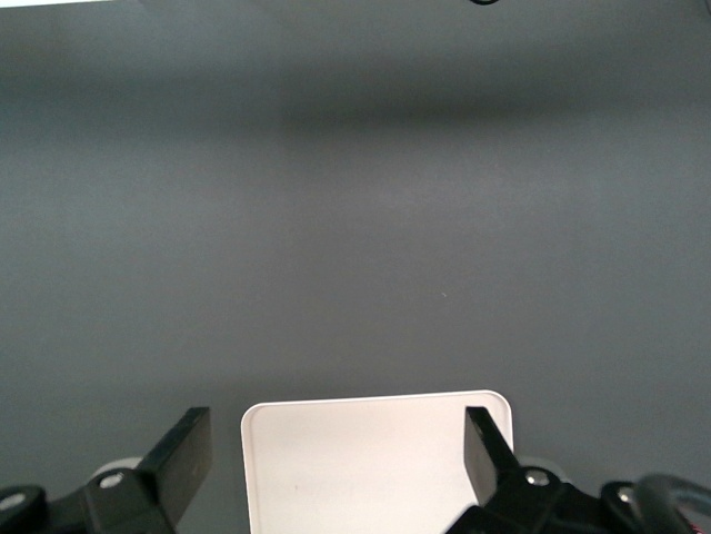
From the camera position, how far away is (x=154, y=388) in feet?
2.021

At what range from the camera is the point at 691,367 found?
589mm

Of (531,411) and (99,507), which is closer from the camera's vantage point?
(99,507)

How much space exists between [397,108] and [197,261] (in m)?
0.354

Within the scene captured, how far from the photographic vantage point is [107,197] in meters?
0.609

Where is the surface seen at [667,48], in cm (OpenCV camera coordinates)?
(41.5, -29.7, 57.4)

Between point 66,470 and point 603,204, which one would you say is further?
point 66,470

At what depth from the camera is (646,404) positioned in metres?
0.592

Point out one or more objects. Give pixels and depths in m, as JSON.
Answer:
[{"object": "tray", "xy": [368, 466], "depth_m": 0.608}]

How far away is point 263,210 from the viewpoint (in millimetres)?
602

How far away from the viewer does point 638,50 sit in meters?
0.576

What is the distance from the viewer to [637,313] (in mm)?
589

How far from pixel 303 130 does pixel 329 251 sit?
0.566ft

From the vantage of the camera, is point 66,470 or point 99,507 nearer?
point 99,507

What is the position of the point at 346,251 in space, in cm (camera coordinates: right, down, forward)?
(-2.0, -2.2, 60.1)

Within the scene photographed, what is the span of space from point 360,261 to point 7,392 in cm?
55.3

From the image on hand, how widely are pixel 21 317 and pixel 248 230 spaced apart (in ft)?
1.180

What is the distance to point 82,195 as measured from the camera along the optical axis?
610 millimetres
